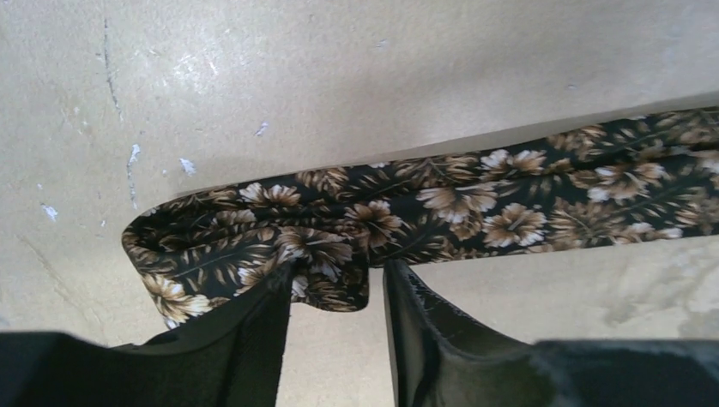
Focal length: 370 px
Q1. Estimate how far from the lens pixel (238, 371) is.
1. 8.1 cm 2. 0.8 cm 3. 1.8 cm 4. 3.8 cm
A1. 1

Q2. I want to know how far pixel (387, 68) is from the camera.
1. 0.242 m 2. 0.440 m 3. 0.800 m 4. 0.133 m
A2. 4

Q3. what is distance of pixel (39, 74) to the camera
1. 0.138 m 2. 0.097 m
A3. 1

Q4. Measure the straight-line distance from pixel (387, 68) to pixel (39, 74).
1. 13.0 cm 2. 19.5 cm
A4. 1

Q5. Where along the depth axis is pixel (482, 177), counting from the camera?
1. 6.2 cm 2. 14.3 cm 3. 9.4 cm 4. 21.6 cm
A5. 2

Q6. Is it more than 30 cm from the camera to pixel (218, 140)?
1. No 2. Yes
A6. 1

